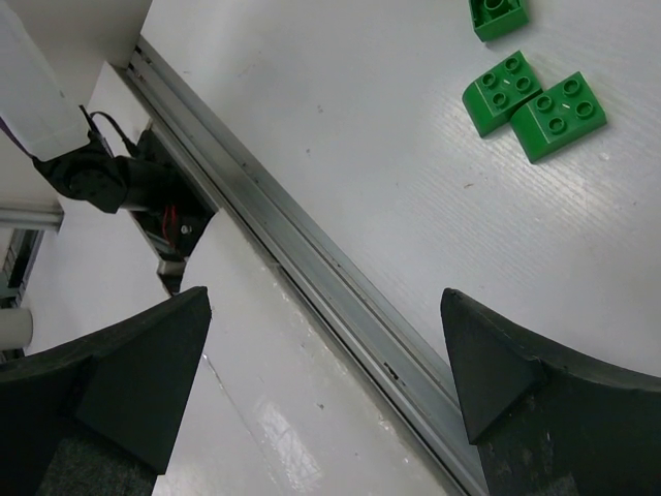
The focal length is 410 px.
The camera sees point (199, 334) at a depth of 0.140 metres.
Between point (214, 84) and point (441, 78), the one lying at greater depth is point (214, 84).
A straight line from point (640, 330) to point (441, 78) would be 0.213 metres long.
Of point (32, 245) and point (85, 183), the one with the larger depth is point (32, 245).
